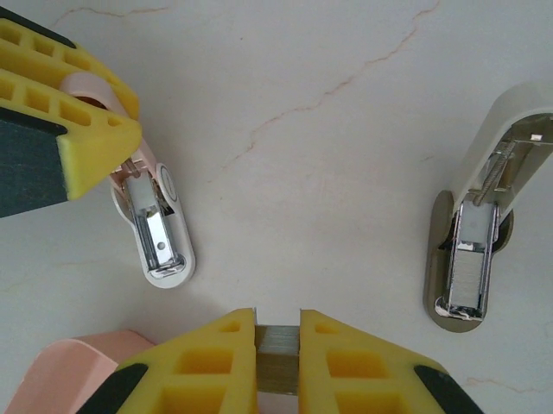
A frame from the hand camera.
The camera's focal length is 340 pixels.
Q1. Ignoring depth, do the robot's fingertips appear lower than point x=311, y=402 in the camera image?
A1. no

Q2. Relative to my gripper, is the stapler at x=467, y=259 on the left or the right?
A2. right

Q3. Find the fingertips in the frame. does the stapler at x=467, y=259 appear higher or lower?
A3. higher

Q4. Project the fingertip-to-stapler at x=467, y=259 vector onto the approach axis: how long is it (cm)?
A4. 5.7

